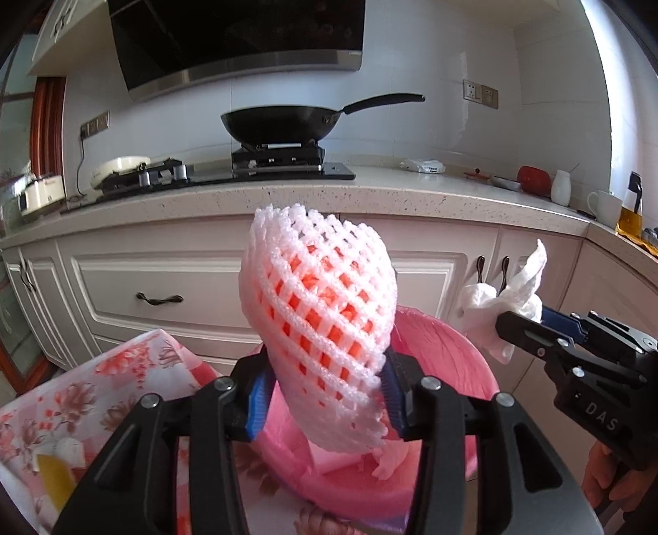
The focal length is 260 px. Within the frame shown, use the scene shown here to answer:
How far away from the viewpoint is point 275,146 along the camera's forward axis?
1.830 ft

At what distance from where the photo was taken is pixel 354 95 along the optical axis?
0.767 metres

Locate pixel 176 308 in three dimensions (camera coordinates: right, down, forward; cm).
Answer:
(-31.7, 8.4, 46.6)

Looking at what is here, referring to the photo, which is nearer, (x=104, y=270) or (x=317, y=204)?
(x=317, y=204)

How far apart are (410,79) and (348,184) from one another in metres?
0.742

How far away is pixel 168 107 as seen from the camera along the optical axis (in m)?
0.742

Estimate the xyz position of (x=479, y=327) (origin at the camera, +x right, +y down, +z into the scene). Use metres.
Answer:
(0.097, 0.038, 0.143)

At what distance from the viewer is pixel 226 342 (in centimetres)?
50.0

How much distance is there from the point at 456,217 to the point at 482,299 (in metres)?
0.251

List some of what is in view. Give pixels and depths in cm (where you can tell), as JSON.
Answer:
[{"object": "pink-lined trash bin", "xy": [461, 365], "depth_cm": 23.9}, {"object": "floral cloth", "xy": [98, 398]}, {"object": "pink foam fruit net", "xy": [320, 327]}]

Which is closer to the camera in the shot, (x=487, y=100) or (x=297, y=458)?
(x=297, y=458)

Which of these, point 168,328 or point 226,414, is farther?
point 168,328

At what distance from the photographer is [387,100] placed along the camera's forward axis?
0.438 metres

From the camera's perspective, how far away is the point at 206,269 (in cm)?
42.8

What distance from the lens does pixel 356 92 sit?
76.2 cm

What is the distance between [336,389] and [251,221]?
1.123ft

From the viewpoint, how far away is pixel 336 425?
0.090m

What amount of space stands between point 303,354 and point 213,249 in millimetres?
379
